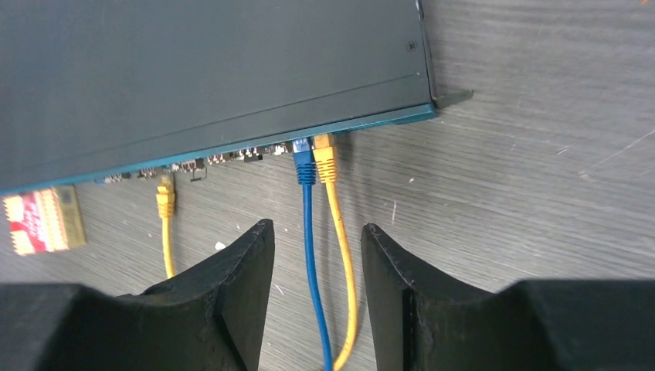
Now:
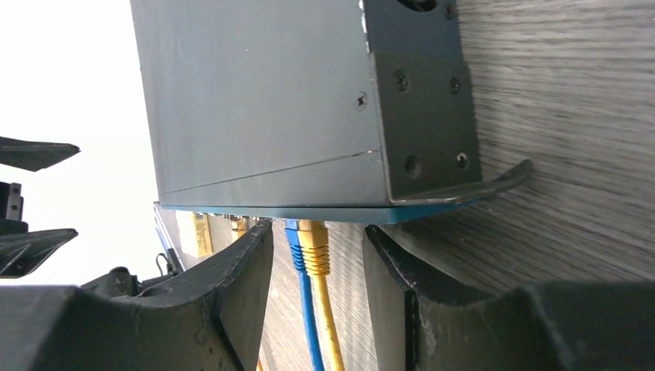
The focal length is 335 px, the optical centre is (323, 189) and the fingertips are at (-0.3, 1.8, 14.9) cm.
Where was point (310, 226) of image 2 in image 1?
[328, 142]
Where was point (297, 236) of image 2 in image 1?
[312, 154]
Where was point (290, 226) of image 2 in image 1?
[303, 150]
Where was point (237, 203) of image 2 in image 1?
[235, 139]
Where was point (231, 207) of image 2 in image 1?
[220, 146]
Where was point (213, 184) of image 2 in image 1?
[186, 130]
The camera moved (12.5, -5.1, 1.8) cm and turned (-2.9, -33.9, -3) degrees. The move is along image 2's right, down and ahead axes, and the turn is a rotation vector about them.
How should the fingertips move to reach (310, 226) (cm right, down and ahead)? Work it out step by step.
In image 1: (328, 142)
Lens distortion: small
Without the rotation = (328, 142) rotated by (2.9, 33.9, 3) degrees = (561, 118)
Disparity in x = 561 - 310 = 251 px
Pixels from centre = 561 - 323 = 238 px
Depth = (focal length * move right - pixels from centre * move ahead) / disparity = (335 * 12.5 - 238 * 1.8) / 251 = (4187.5 - 428.4) / 251 = 3759.1 / 251 = 15.0 cm
Right of the camera = (x - centre x) * depth / focal length = (310 - 323) * 15.0 / 335 = -0.6 cm
Down from the camera = (y - centre y) * depth / focal length = (226 - 189) * 15.0 / 335 = 1.7 cm
Offset = (right, down, depth) - fingertips = (-0.6, 1.7, 15.0) - (-0.3, 1.8, 14.9) = (-0.3, -0.1, 0.1) cm
If I closed now, would that point be between the fingertips? yes
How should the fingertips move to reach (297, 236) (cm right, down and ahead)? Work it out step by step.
In image 1: (312, 154)
Lens distortion: small
Without the rotation = (312, 154) rotated by (2.9, 33.9, 3) degrees = (536, 134)
Disparity in x = 536 - 297 = 239 px
Pixels from centre = 536 - 323 = 213 px
Depth = (focal length * move right - pixels from centre * move ahead) / disparity = (335 * 12.5 - 213 * 1.8) / 239 = (4187.5 - 383.4) / 239 = 3804.1 / 239 = 15.9 cm
Right of the camera = (x - centre x) * depth / focal length = (297 - 323) * 15.9 / 335 = -1.2 cm
Down from the camera = (y - centre y) * depth / focal length = (236 - 189) * 15.9 / 335 = 2.2 cm
Offset = (right, down, depth) - fingertips = (-1.2, 2.2, 15.9) - (-0.3, 1.8, 14.9) = (-0.9, 0.4, 1.0) cm
If I closed now, would that point be between the fingertips? yes
